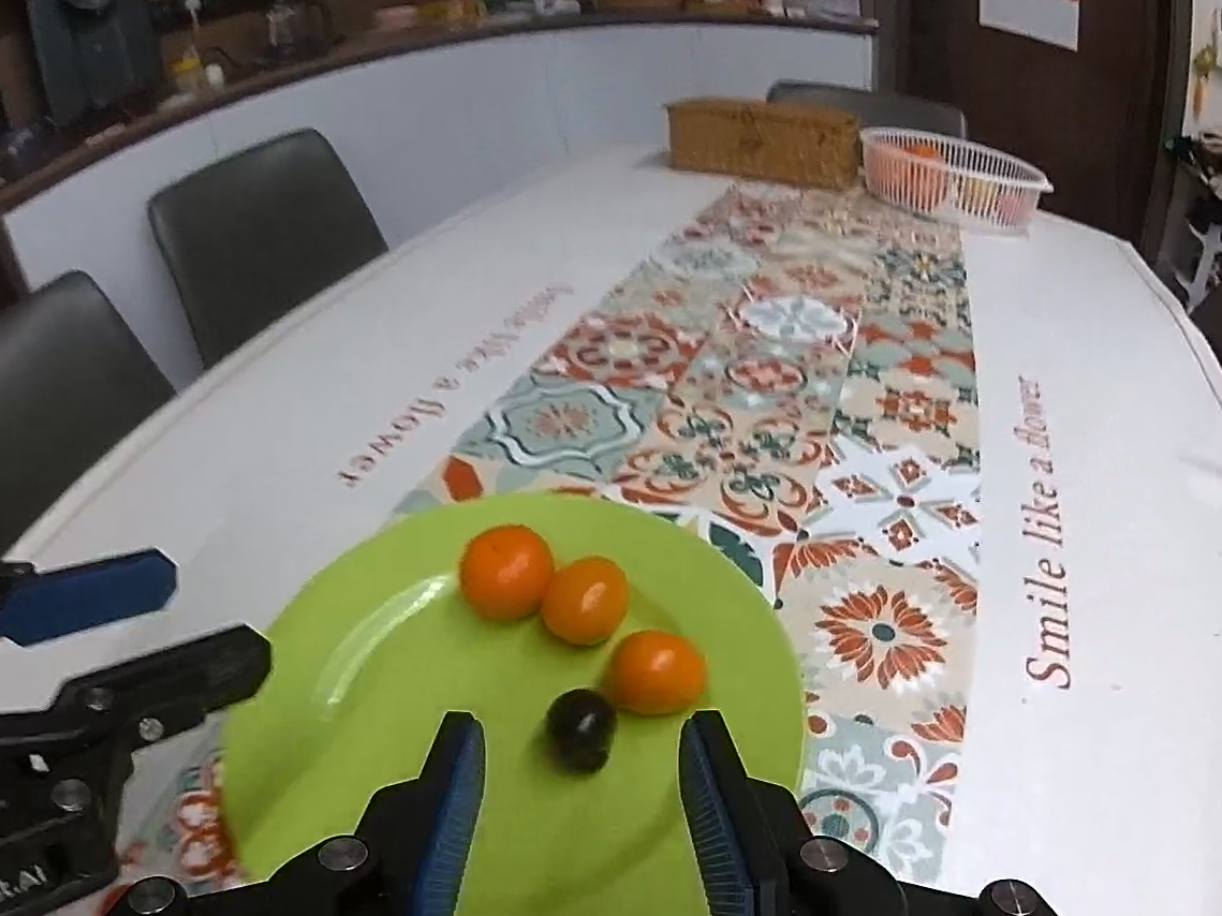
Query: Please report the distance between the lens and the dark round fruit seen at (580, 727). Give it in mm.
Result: 216 millimetres.
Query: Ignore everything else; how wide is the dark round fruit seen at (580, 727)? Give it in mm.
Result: 23 millimetres.
